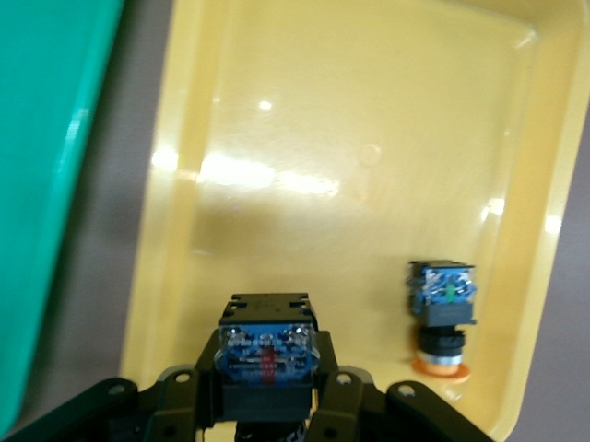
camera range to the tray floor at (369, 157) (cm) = 24.4
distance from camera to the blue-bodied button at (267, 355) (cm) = 12.4
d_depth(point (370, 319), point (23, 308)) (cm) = 4.6
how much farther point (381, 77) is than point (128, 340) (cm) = 3.7
